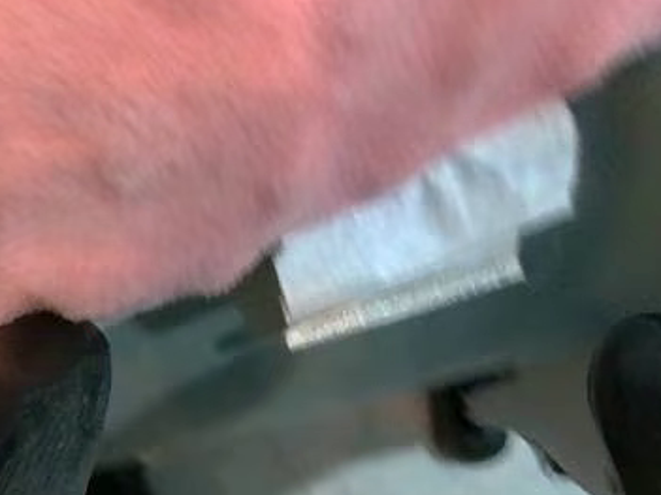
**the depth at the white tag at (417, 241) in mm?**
130 millimetres

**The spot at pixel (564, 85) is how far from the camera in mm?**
105 millimetres

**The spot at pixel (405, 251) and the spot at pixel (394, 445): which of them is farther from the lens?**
the spot at pixel (394, 445)

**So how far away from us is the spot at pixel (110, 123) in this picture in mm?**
76 millimetres

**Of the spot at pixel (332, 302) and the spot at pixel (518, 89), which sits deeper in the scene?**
the spot at pixel (332, 302)

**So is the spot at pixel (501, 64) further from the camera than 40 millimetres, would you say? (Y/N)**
Y

